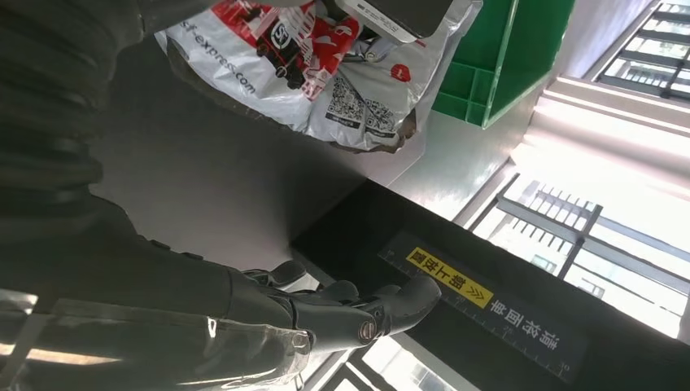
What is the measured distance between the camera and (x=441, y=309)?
324mm

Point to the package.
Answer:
(325, 78)
